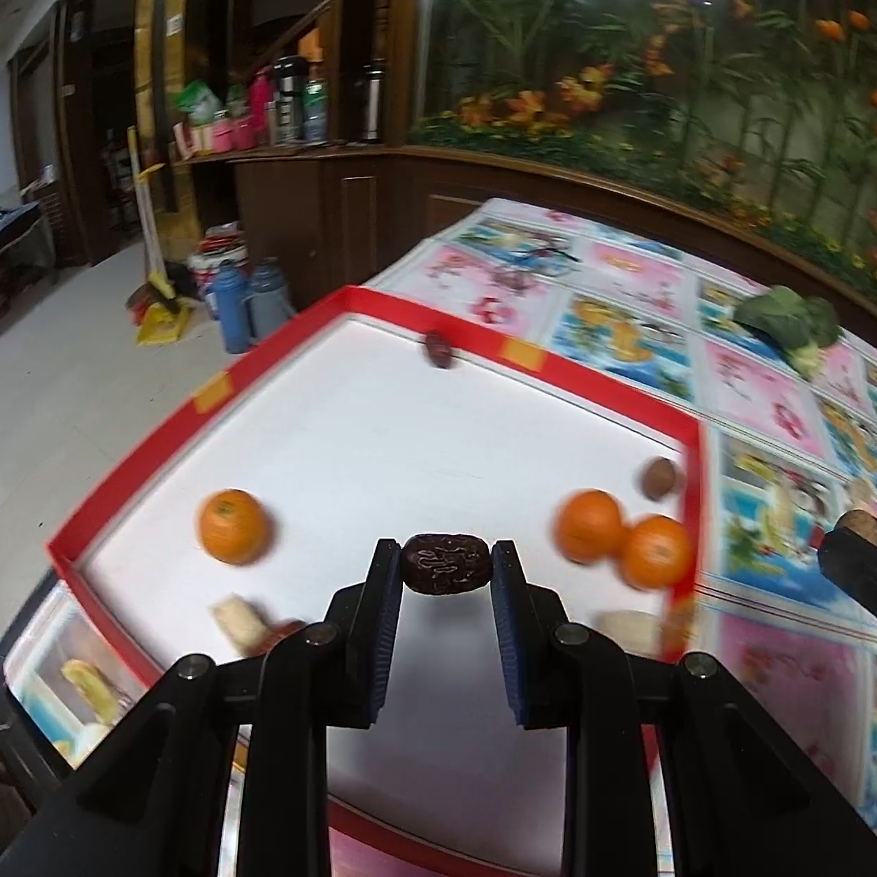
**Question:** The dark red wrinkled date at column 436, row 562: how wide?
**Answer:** 16mm

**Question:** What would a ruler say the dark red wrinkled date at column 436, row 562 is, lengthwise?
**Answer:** 23mm

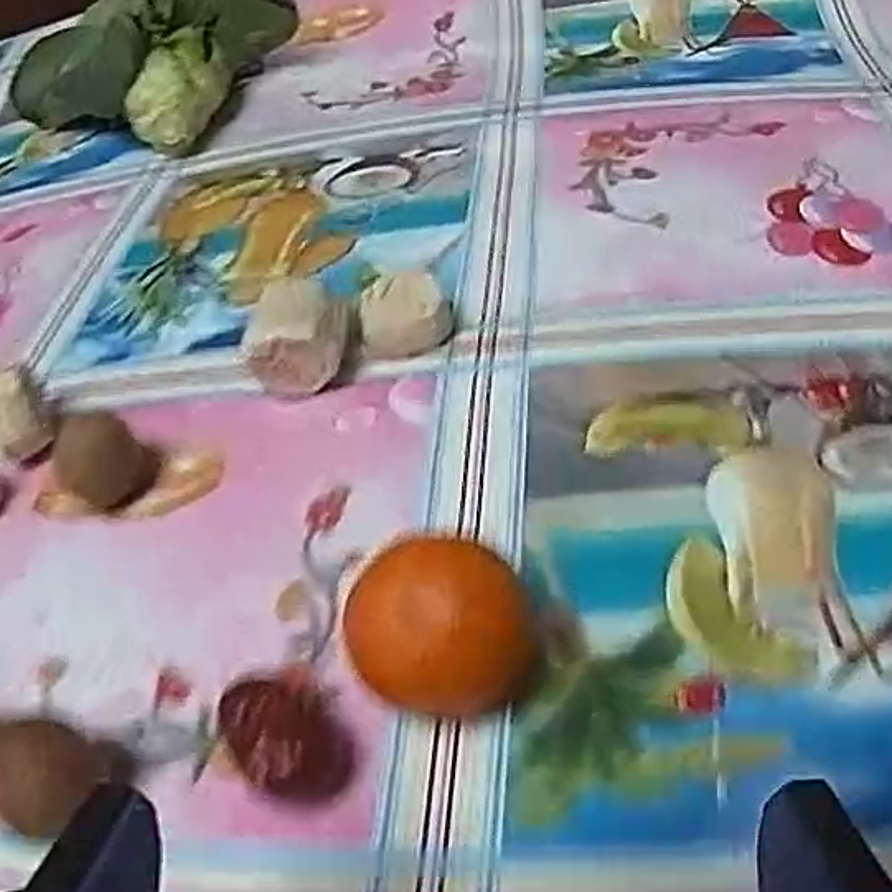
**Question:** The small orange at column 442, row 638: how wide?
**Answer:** 32mm

